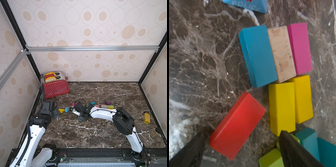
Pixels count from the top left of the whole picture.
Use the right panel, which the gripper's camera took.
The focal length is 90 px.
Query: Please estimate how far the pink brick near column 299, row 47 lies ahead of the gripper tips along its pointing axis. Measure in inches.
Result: 2.6 inches
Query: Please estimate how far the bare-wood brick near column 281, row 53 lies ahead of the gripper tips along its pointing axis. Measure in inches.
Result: 2.1 inches
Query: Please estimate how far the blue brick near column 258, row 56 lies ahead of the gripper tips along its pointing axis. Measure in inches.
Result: 1.6 inches
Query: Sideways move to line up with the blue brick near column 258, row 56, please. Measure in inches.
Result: Right 0.6 inches
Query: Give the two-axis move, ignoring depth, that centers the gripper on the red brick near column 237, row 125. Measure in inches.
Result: Left 0.2 inches, up 0.4 inches
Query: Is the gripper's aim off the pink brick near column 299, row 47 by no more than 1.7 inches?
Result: No
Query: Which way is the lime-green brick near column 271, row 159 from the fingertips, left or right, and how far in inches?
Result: Right 1.4 inches
